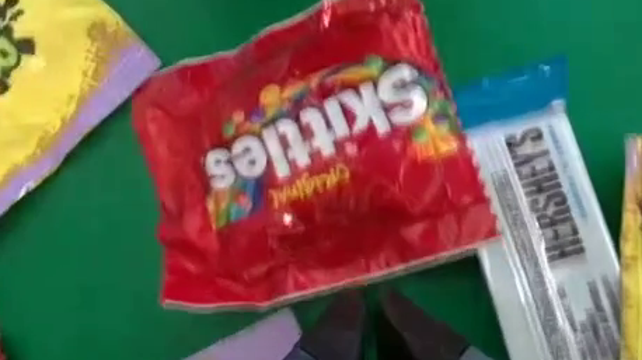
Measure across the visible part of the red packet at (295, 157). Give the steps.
Real span ≈ 7.8 cm
Edge pixels: (162, 204), (452, 104)
Span in the image = sqrt((452 - 162)^2 + (204 - 104)^2) = 307 px
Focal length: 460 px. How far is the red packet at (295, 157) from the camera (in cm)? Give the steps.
Depth = focal length * real span / span in the image = 460 * 7.8 / 307 = 11.7 cm
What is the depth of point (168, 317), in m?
0.12
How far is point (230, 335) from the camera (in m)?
0.12
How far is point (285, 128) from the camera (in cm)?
11.1
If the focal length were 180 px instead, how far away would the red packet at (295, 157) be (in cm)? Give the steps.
Depth = focal length * real span / span in the image = 180 * 7.8 / 307 = 4.6 cm
